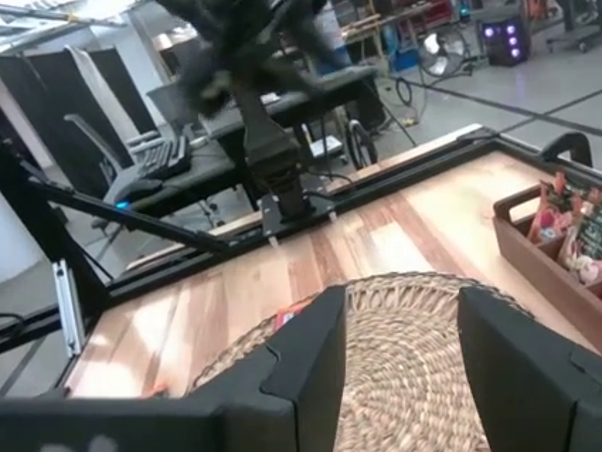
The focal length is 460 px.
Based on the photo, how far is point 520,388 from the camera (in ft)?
0.231

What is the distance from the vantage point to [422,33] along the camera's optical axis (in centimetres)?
505.8

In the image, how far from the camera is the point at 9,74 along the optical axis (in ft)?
11.385

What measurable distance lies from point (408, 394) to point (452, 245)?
239mm

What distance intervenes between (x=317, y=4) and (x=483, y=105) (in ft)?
12.622

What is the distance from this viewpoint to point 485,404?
86 millimetres

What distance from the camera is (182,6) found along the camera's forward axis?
0.452 metres

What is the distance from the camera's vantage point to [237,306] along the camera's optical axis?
645mm

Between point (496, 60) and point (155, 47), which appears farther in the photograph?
point (496, 60)

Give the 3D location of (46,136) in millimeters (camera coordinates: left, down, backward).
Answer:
(1732, -614, -3377)

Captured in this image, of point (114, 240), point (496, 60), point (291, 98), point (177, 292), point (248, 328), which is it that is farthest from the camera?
point (496, 60)

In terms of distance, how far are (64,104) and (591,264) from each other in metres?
3.745

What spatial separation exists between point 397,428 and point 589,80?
405.2 cm

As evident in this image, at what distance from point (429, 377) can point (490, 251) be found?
0.655 feet

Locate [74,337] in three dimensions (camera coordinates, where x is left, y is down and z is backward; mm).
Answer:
(326, 163, -713)

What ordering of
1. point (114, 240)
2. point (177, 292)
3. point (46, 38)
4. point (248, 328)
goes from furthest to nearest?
point (46, 38) > point (114, 240) > point (177, 292) > point (248, 328)

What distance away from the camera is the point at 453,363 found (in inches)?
15.41

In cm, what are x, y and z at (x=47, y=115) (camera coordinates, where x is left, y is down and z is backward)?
(174.3, -76.9, -341.5)

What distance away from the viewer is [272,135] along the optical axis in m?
0.724

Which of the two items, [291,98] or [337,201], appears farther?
[291,98]

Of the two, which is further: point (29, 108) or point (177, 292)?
point (29, 108)

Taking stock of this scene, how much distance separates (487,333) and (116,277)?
2.869 ft

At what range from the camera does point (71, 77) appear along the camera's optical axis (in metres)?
3.537
